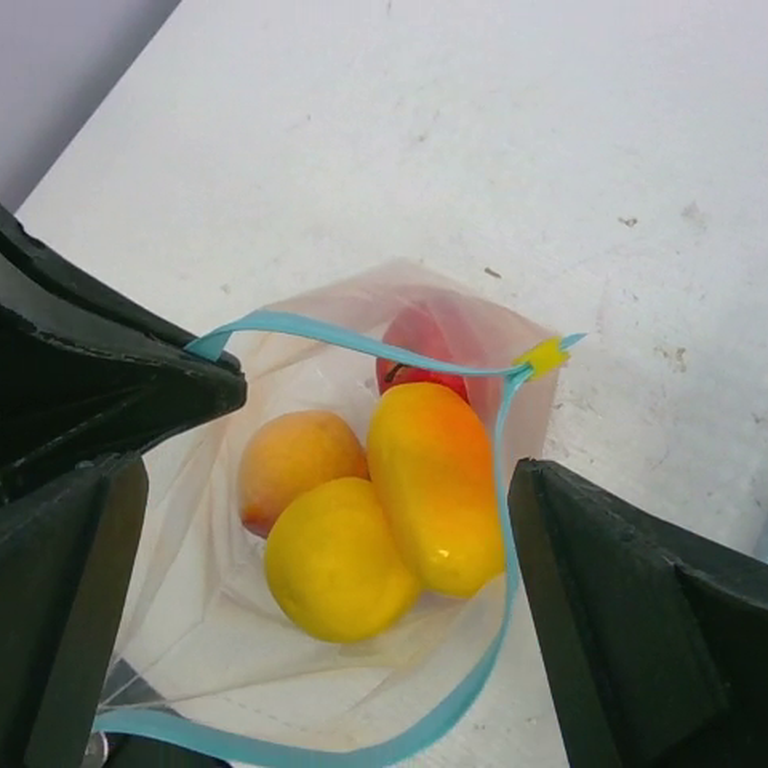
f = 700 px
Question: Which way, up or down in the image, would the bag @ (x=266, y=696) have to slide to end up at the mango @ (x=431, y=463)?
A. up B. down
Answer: A

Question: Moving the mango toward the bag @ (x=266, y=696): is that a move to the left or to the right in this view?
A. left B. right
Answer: A

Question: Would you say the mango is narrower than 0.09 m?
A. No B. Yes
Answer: B

